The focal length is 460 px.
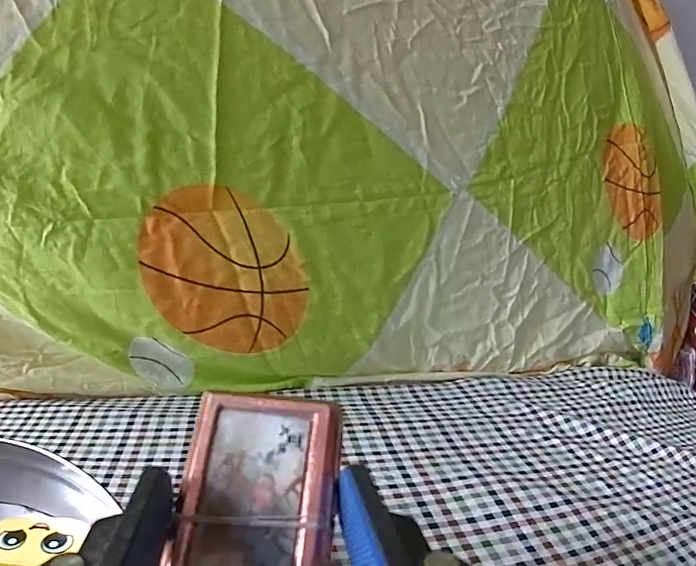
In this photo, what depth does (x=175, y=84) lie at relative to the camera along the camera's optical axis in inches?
14.29

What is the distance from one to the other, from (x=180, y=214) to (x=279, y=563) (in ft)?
1.123

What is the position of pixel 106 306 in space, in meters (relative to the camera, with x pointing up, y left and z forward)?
(-0.017, 0.219, 0.379)

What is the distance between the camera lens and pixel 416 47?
43.4 centimetres

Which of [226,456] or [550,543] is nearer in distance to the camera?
[226,456]

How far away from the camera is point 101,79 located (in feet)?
1.113

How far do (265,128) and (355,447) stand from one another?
0.288 meters

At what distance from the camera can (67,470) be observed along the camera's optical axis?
17.5cm

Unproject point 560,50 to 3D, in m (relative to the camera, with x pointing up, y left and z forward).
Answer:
(0.304, -0.285, 0.493)

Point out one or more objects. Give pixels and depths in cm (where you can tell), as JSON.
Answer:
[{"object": "copper-framed clear case", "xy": [249, 507]}, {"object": "checked tablecloth", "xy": [529, 486], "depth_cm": 30.4}, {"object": "yellow face block", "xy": [28, 542], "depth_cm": 15.1}]

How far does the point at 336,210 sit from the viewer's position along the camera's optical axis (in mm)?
429

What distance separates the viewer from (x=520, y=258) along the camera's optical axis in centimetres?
50.6

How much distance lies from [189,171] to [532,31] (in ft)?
1.452

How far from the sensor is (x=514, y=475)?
0.321 meters

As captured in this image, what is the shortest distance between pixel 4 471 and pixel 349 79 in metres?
0.426

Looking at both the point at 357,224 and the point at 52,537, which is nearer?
the point at 52,537

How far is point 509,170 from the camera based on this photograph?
0.486 metres

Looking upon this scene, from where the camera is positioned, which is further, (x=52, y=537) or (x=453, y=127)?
(x=453, y=127)
